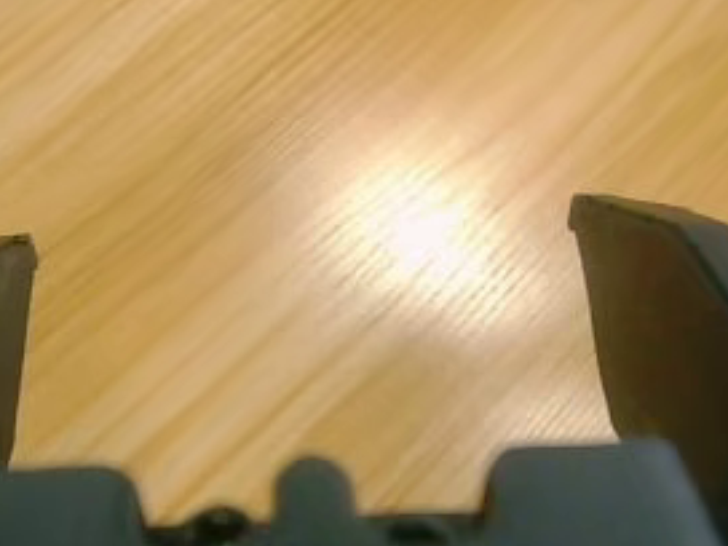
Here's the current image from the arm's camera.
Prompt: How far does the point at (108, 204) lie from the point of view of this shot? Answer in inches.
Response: 9.7

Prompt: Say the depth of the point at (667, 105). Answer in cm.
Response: 31.1

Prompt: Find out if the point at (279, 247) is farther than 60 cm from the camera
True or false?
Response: false

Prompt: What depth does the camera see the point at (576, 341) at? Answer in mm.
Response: 288

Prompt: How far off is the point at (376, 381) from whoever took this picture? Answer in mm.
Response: 265

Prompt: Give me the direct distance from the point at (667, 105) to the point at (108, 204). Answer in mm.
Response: 208

